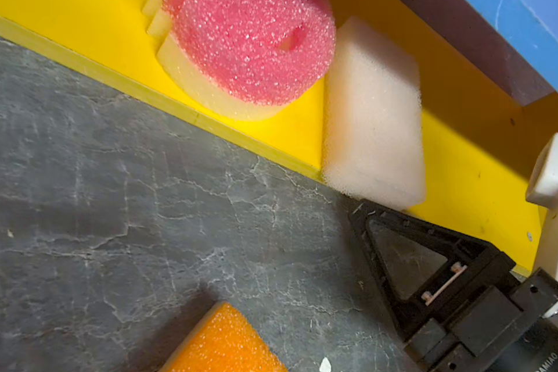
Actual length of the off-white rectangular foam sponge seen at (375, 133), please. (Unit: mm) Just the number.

114

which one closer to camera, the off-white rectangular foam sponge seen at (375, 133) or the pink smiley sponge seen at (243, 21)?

pink smiley sponge

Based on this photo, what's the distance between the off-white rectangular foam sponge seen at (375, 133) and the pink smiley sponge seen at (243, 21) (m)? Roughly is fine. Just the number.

0.10

